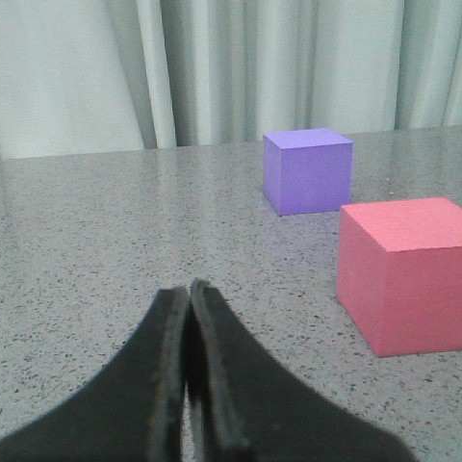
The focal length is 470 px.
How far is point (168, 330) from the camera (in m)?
0.093
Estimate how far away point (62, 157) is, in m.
0.635
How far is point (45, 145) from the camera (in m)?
0.648
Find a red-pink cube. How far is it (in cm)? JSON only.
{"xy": [413, 272], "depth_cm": 21.8}
